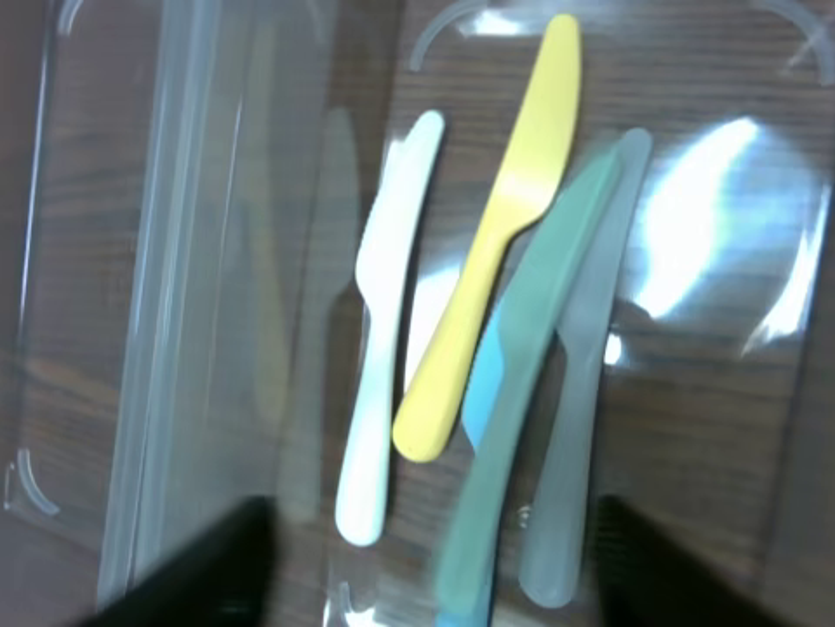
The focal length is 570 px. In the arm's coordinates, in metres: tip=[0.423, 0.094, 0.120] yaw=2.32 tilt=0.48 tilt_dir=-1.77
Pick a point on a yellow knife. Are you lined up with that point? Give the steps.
Yellow knife: pixel (533, 164)
Going straight down, the gripper lands at: (521, 392)
Error right in the image ≈ 0.003 m
Error up in the image ≈ 0.083 m
Image right, in the arm's axes = (cos(yaw), sin(yaw)) = (cos(2.32), sin(2.32)) = (-0.681, 0.732)
Image up, in the arm's axes = (-sin(yaw), cos(yaw)) = (-0.732, -0.681)
Move = error right × image right + error up × image up = 0.003 × (-0.681, 0.732) + 0.083 × (-0.732, -0.681) = (-0.063, -0.054) m
Target = tip + move = (0.423, 0.094) + (-0.063, -0.054) = (0.360, 0.040) m
Length of the move = √((-0.063)² + (-0.054)²) = 0.083 m
Lined up (within 0.02 m)? 0.083 ≥ 0.02, so no
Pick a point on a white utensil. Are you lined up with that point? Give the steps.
White utensil: pixel (394, 216)
Going straight down, the gripper lands at: (521, 392)
Error right in the image ≈ -0.050 m
Error up in the image ≈ 0.065 m
Image right, in the arm's axes = (cos(yaw), sin(yaw)) = (cos(2.32), sin(2.32)) = (-0.681, 0.732)
Image up, in the arm's axes = (-sin(yaw), cos(yaw)) = (-0.732, -0.681)
Move = error right × image right + error up × image up = -0.050 × (-0.681, 0.732) + 0.065 × (-0.732, -0.681) = (-0.014, -0.081) m
Target = tip + move = (0.423, 0.094) + (-0.014, -0.081) = (0.409, 0.013) m
Length of the move = √((-0.014)² + (-0.081)²) = 0.082 m
Lined up (within 0.02 m)? 0.082 ≥ 0.02, so no
